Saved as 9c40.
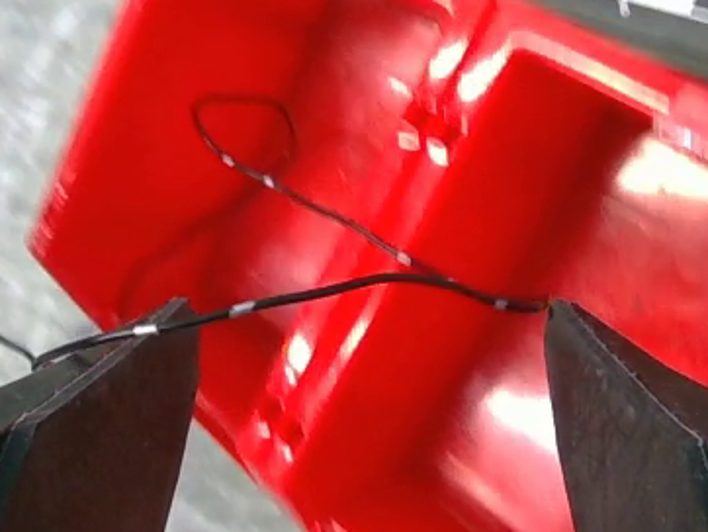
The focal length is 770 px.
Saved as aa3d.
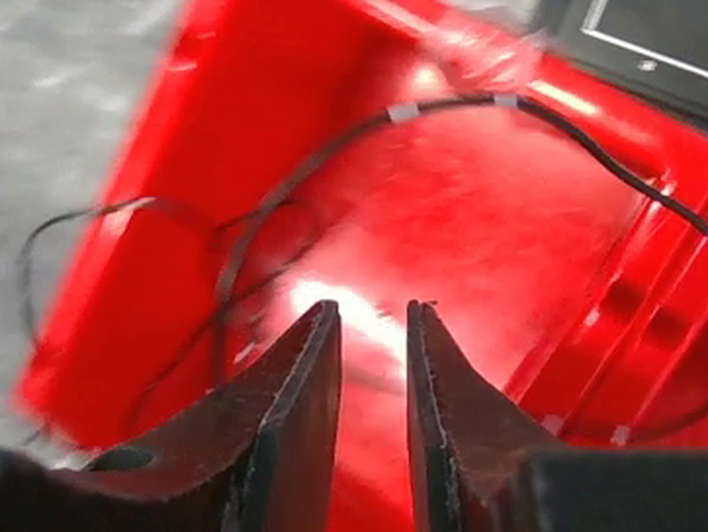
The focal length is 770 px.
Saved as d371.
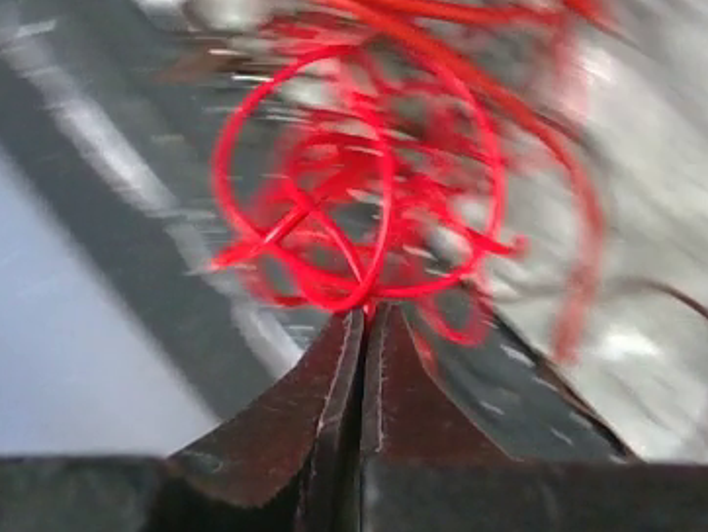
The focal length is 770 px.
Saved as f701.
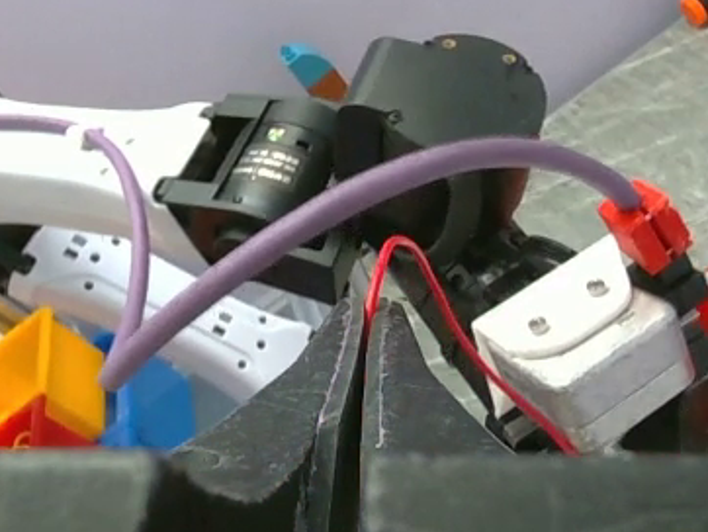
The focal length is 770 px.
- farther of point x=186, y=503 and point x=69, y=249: point x=69, y=249
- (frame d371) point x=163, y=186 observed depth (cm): 27.9
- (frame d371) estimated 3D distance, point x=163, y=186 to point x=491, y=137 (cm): 13.2
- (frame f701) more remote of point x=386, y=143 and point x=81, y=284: point x=81, y=284
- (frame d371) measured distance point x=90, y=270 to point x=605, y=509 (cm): 30.6
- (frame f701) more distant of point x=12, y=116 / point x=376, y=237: point x=12, y=116
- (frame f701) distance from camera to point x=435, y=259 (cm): 29.4
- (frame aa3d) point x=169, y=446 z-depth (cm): 8.1
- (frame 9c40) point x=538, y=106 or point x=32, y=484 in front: point x=32, y=484
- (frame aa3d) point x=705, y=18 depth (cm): 18.6
